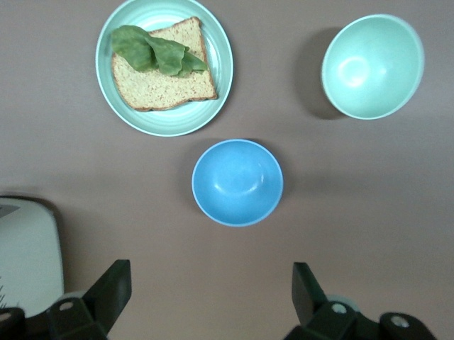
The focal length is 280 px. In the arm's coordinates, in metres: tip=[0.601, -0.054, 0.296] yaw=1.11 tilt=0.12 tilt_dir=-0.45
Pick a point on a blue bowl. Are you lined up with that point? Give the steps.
Blue bowl: pixel (237, 181)
Where the gripper would land: (222, 175)
Offset right in the picture: about 0.025 m
Offset up in the picture: about -0.013 m
Picture right, in the arm's axes = (cos(yaw), sin(yaw)) = (cos(1.11), sin(1.11)) = (0.445, 0.896)
Picture up, in the arm's axes = (-sin(yaw), cos(yaw)) = (-0.896, 0.445)
Move = offset right * picture right + offset up * picture up = 0.025 * (0.445, 0.896) + (-0.013) * (-0.896, 0.445) = (0.023, 0.017) m
Target = tip + move = (0.601, -0.054) + (0.023, 0.017) = (0.624, -0.037) m
Length of the move = sqrt(0.023^2 + 0.017^2) = 0.029 m
Lined up (within 0.02 m)? 0.029 >= 0.02, so no
